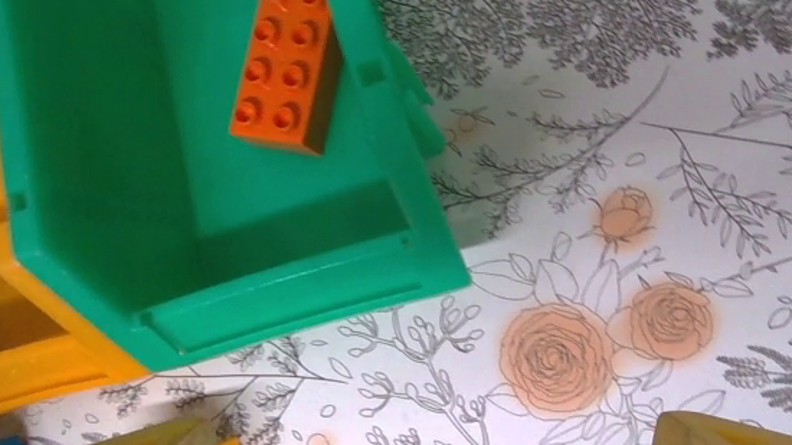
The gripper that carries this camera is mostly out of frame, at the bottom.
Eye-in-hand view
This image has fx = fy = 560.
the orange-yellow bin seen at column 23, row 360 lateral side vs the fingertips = left
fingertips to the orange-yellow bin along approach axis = 93 millimeters
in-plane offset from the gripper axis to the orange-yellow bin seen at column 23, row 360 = left: 147 millimeters / down: 57 millimeters
